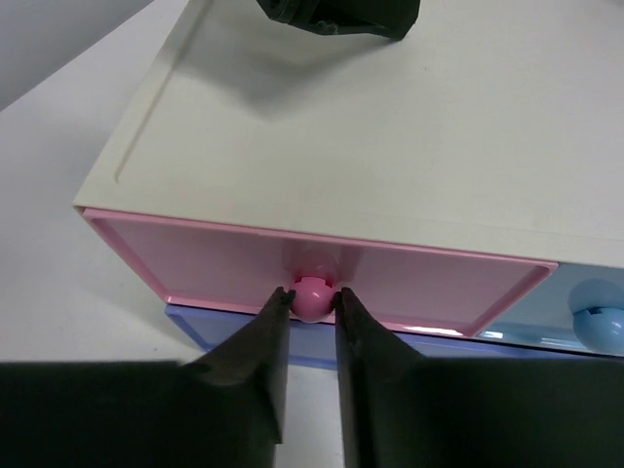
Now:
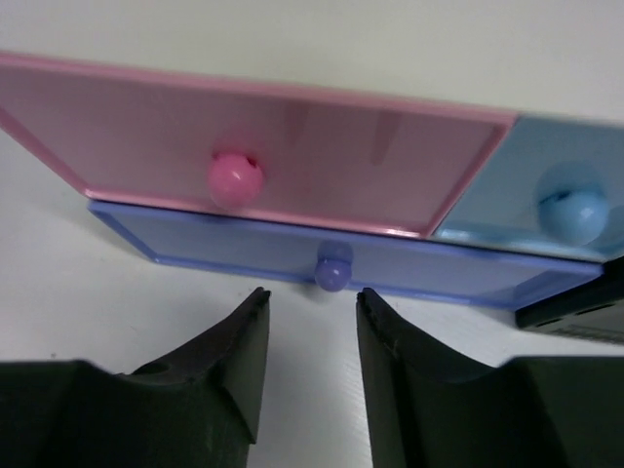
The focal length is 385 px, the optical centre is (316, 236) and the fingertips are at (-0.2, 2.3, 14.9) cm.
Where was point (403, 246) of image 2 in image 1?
[444, 343]
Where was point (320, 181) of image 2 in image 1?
[382, 295]
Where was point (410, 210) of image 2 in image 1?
[456, 316]
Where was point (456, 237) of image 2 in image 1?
[495, 336]
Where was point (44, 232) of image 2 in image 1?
[105, 324]
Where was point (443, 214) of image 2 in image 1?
[488, 322]
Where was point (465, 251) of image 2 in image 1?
[501, 347]
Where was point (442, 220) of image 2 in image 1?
[487, 326]
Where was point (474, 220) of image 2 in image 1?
[511, 321]
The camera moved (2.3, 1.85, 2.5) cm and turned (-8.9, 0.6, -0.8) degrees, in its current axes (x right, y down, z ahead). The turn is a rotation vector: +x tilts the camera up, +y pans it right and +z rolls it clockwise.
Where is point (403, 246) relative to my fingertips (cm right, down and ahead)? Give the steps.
Same point in image 1: (444, 343)
Lens distortion: small
With the camera's turn undone = (444, 343) rotated by (8.9, -0.6, 0.8) degrees = (435, 282)
Parallax in y = 282 − 246 = 36 px
Pixels from centre = 282 − 236 = 46 px
Depth = (focal length × move down − pixels from centre × move ahead) ÷ parallax = (385 × 1.85 − 46 × 2.5) ÷ 36 = (712.25 − 115) ÷ 36 = 597.25 ÷ 36 = 16.6 cm
Right of the camera = (x − centre x) × depth ÷ focal length = (403 − 316) × 16.6 ÷ 385 = 3.8 cm
Down from the camera = (y − centre y) × depth ÷ focal length = (246 − 236) × 16.6 ÷ 385 = 0.4 cm
From the fingertips = (right, down, depth) − fingertips = (3.8, 0.4, 16.6) − (-0.2, 2.3, 14.9) = (4.0, -1.9, 1.7) cm
If I closed now, would that point be between the fingertips? no
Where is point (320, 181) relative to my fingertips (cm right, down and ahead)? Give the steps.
Same point in image 1: (382, 295)
Lens distortion: small
With the camera's turn undone = (382, 295) rotated by (8.9, -0.6, 0.8) degrees = (377, 236)
Parallax in x = 377 − 320 = 57 px
Pixels from centre = 377 − 316 = 61 px
Depth = (focal length × move right − pixels from centre × move ahead) ÷ parallax = (385 × 2.3 − 61 × 2.5) ÷ 57 = (885.5 − 152.5) ÷ 57 = 733 ÷ 57 = 12.9 cm
Right of the camera = (x − centre x) × depth ÷ focal length = (320 − 316) × 12.9 ÷ 385 = 0.1 cm
Down from the camera = (y − centre y) × depth ÷ focal length = (181 − 236) × 12.9 ÷ 385 = -1.8 cm
From the fingertips = (right, down, depth) − fingertips = (0.1, -1.8, 12.9) − (-0.2, 2.3, 14.9) = (0.3, -4.1, -2.0) cm
If I closed now, would that point be between the fingertips? no
